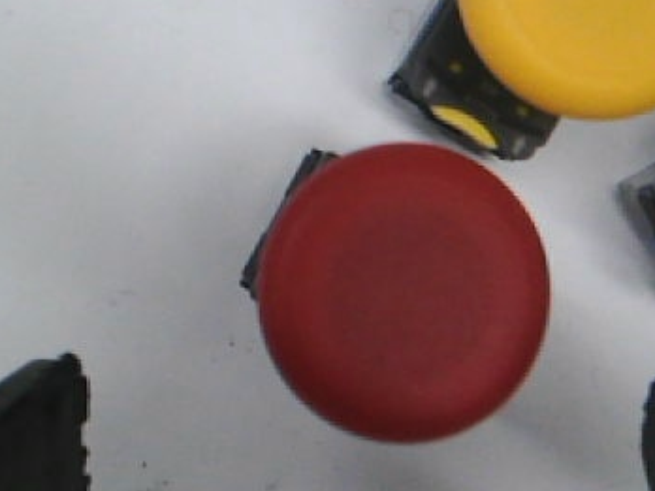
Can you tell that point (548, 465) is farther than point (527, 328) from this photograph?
Yes

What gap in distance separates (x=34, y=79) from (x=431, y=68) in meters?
0.08

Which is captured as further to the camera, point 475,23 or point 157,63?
point 157,63

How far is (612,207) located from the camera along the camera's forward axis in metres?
0.20

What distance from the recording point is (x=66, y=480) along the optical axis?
112 millimetres

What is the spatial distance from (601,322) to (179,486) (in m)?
0.10

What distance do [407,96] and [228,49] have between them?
0.134ft

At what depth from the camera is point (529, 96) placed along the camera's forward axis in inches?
4.80

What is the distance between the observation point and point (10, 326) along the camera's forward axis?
0.618 feet

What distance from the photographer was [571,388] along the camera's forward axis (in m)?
0.20

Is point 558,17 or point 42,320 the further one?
point 42,320

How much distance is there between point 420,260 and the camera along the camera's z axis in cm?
11.7

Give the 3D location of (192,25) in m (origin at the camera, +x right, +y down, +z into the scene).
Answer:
(-0.027, -0.045, 0.189)

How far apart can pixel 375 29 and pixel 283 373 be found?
3.77 inches

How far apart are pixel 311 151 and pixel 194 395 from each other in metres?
0.06

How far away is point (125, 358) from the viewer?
0.19 m

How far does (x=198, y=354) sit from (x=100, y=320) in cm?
2.1

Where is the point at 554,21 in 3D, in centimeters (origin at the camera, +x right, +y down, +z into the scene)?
(2.9, -2.9, 11.8)

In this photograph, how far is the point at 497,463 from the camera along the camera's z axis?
0.20 metres

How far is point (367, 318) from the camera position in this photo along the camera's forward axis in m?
0.12

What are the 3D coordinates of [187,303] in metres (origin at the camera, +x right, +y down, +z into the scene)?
(-0.029, 0.012, 0.191)
